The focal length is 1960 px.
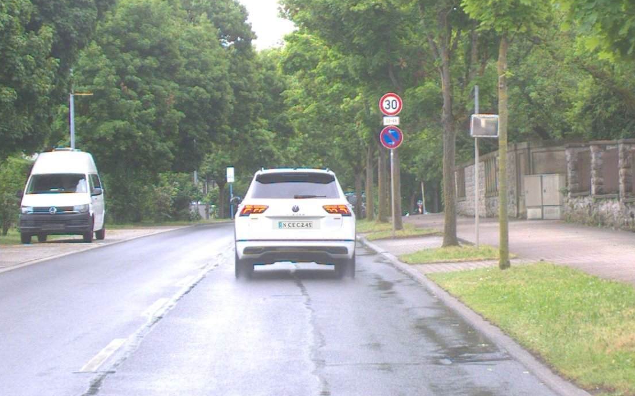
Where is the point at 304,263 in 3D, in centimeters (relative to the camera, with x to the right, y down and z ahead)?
(-19, 93, 2794)

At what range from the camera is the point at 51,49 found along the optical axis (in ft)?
148

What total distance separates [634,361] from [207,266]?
1653cm

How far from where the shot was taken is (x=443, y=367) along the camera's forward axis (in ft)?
48.7

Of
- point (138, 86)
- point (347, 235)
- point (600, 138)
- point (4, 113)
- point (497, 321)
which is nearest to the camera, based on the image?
point (497, 321)

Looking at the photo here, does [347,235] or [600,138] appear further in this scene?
[600,138]

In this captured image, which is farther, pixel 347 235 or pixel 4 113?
pixel 4 113

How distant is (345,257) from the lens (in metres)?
28.4

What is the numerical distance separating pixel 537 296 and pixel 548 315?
1.92 metres

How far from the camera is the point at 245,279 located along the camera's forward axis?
87.1 feet

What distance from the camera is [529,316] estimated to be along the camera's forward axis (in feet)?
60.3

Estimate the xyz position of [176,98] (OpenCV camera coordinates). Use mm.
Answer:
(-5736, -4016, 79996)

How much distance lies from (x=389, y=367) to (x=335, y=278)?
11.9 meters

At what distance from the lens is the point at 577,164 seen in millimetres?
61868

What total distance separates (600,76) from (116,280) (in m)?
31.9

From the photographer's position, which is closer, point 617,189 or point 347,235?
point 347,235

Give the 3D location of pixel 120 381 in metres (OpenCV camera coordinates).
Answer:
(-1.39, 1.29, 13.83)

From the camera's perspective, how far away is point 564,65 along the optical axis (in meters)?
61.8

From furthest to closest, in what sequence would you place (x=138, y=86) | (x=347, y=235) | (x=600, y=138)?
(x=138, y=86), (x=600, y=138), (x=347, y=235)

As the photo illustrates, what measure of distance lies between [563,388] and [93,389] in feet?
10.4

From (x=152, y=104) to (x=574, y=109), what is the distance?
72.7 feet

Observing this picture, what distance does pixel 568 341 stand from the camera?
615 inches

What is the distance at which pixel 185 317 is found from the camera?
19725 millimetres
